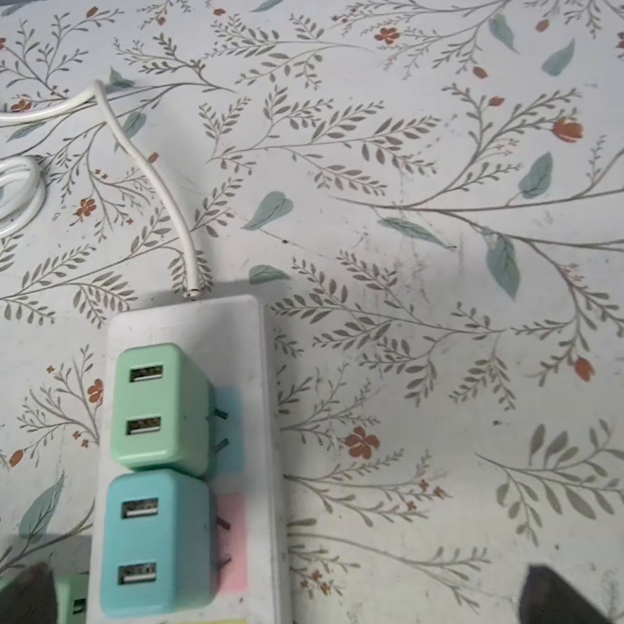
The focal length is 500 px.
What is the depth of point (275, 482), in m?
0.209
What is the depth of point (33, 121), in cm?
35.1
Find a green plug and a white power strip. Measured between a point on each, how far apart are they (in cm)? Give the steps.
Green plug: pixel (153, 409), depth ~ 17.5 cm
White power strip: pixel (258, 368), depth ~ 22.4 cm
Offset in the image plane ~ 3.4 cm
Depth offset = 22.4 - 17.5 = 4.9 cm
Straight-line distance = sqrt(offset in the image plane**2 + depth offset**2) = sqrt(3.4**2 + 4.9**2) = 6.0 cm
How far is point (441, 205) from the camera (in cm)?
27.7
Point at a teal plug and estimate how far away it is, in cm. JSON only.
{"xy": [153, 543], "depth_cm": 15.9}
